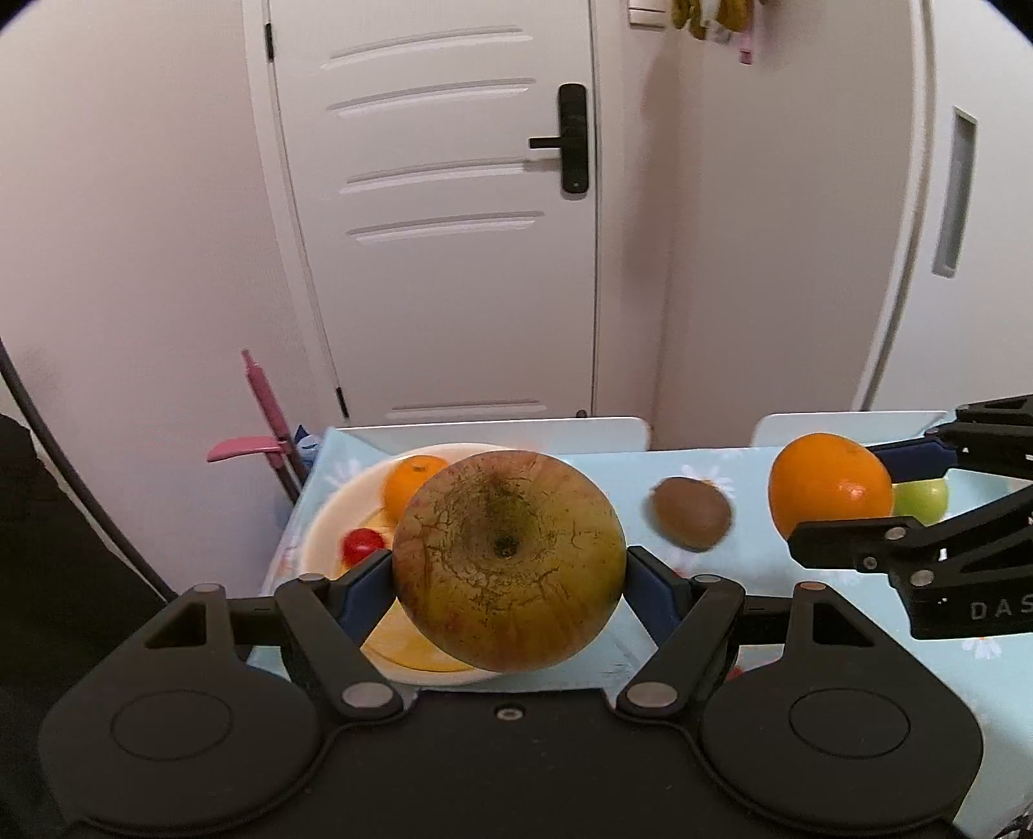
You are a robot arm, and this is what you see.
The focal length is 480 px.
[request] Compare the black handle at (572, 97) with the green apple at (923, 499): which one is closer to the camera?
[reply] Weighing the black handle at (572, 97) against the green apple at (923, 499) for camera distance, the nearer is the green apple.
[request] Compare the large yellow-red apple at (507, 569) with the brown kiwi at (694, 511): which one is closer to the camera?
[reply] Weighing the large yellow-red apple at (507, 569) against the brown kiwi at (694, 511) for camera distance, the nearer is the large yellow-red apple.
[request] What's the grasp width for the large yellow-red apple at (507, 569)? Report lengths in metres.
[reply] Side to side, the width of the large yellow-red apple at (507, 569) is about 0.065 m.
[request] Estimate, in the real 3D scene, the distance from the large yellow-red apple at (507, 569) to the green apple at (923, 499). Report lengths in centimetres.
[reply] The actual distance between the large yellow-red apple at (507, 569) and the green apple at (923, 499) is close to 38.8 cm.
